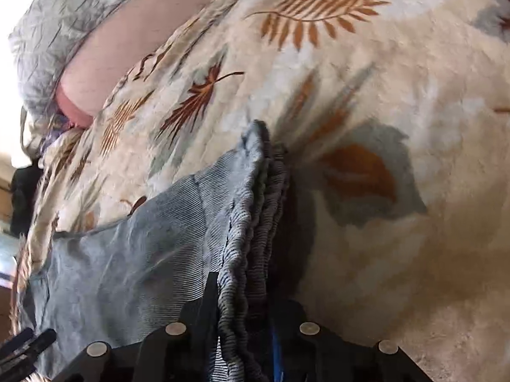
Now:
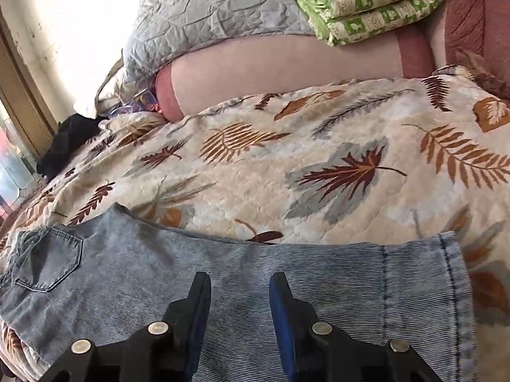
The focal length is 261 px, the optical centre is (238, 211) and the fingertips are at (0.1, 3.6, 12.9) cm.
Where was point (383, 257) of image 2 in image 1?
[196, 186]
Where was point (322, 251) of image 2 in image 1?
[153, 203]
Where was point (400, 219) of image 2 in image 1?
[232, 127]
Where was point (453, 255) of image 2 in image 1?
[250, 151]
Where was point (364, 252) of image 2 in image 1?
[181, 189]
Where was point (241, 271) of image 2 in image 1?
[118, 248]
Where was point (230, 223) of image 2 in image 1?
[118, 205]
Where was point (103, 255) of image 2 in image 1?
[58, 279]
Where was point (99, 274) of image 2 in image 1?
[58, 296]
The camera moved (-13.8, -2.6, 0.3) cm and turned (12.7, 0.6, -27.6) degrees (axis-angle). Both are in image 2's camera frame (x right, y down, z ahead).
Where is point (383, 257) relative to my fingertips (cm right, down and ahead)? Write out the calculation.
In image 1: (196, 186)
Lens distortion: too large to triangulate
Depth by eye ≈ 17.3 cm
Right of the camera ≈ 10.9 cm
Down from the camera ≈ 3.5 cm
From the fingertips = (right, down, depth) - fingertips = (10.9, 3.5, 17.3) - (0.1, 3.6, 12.9) = (10.8, -0.1, 4.4) cm
Would closing now pinch that exact spot? no
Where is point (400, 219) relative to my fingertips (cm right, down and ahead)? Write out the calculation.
In image 1: (232, 127)
Lens distortion: too large to triangulate
Depth by eye ≈ 21.3 cm
Right of the camera ≈ 15.3 cm
Down from the camera ≈ 0.8 cm
From the fingertips = (right, down, depth) - fingertips = (15.3, 0.8, 21.3) - (0.1, 3.6, 12.9) = (15.2, -2.8, 8.4) cm
Would closing now pinch that exact spot? no
